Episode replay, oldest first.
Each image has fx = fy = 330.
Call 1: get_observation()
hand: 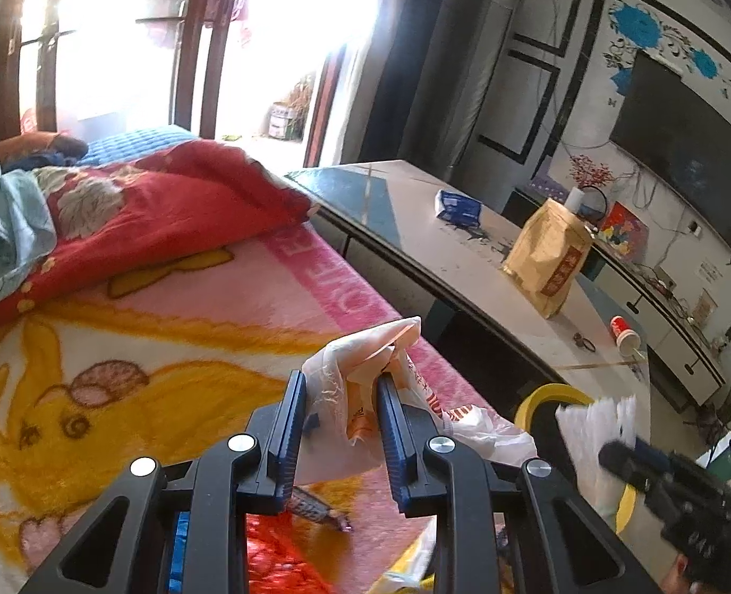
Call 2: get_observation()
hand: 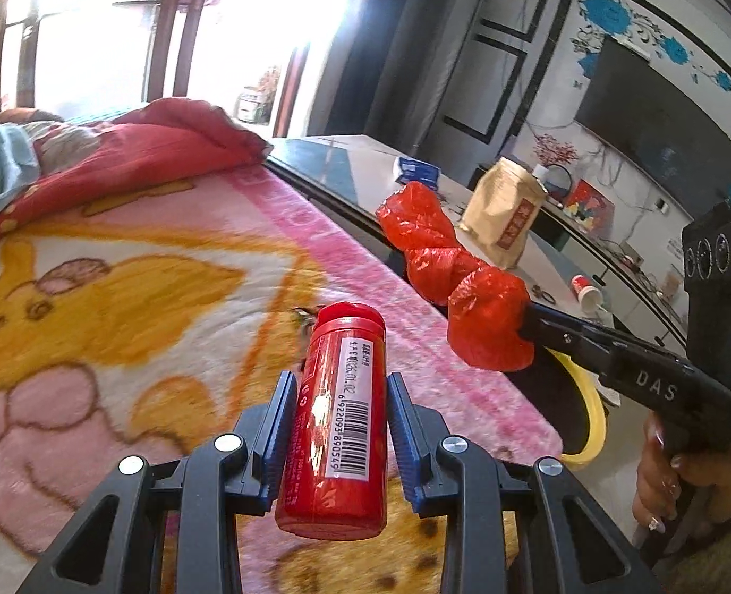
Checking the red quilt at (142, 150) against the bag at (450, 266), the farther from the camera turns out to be the red quilt.
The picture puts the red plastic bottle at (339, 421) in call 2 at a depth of 3.8 inches.
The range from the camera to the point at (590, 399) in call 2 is 16.5 inches.
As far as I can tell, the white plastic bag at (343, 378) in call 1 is 4.4 inches from the camera.
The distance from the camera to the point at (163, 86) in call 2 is 40.9 inches.
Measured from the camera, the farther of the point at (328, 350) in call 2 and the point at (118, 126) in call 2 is the point at (118, 126) in call 2.
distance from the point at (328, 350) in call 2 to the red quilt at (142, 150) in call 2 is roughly 16.7 inches
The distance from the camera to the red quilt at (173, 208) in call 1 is 13.7 inches.
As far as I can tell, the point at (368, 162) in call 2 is 43.6 inches from the camera.
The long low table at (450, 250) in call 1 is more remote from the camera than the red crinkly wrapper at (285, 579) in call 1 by 28.7 inches.
